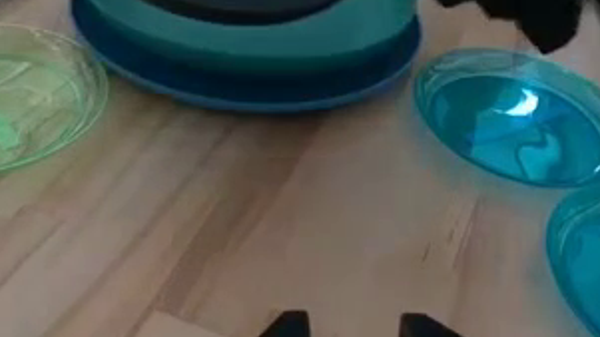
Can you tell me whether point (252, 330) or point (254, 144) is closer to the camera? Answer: Comparing how far point (252, 330) and point (254, 144) are from the camera, the nearer is point (252, 330).
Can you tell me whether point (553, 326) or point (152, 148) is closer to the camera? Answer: Comparing how far point (553, 326) and point (152, 148) are from the camera, the nearer is point (553, 326).
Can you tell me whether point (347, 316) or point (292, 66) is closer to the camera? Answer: Comparing how far point (347, 316) and point (292, 66) are from the camera, the nearer is point (347, 316).
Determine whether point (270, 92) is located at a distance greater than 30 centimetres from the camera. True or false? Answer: True.
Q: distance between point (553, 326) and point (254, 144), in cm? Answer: The 3D distance between point (553, 326) and point (254, 144) comes to 20 centimetres.
